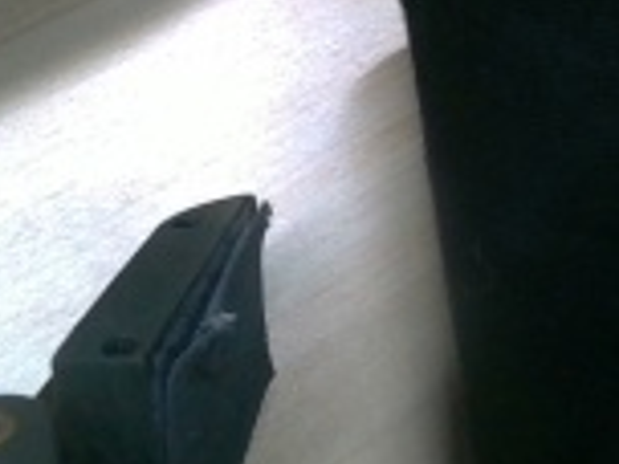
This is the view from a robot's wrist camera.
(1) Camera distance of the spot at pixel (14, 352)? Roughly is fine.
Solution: 11 centimetres
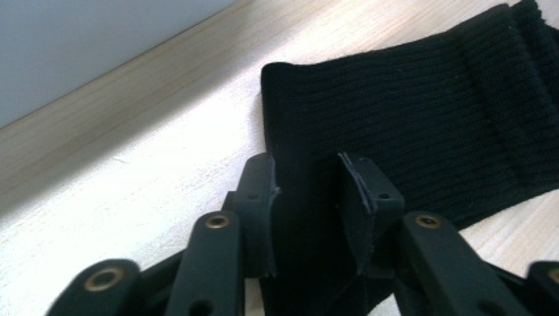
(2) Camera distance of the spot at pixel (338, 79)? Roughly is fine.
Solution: 11 centimetres
